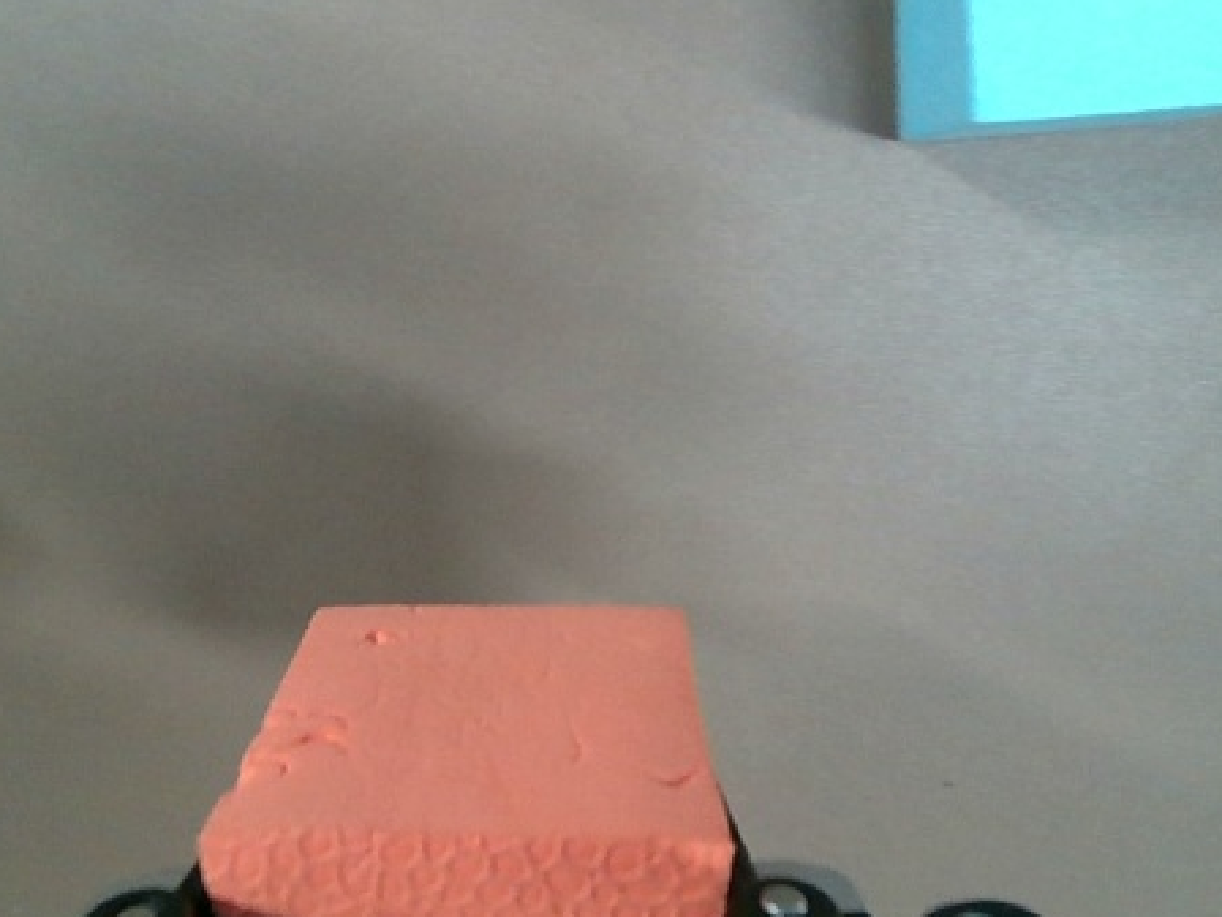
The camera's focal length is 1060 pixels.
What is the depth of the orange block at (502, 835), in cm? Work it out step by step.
Real size ≈ 5.9 cm
Edges: (202, 835), (730, 835)
Size in the image = 730 - 202 = 528 px
Distance = focal length * real size / size in the image = 1060 * 5.9 / 528 = 11.8 cm
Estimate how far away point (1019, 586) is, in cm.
26.3
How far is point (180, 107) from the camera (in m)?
0.259
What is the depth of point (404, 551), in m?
0.275
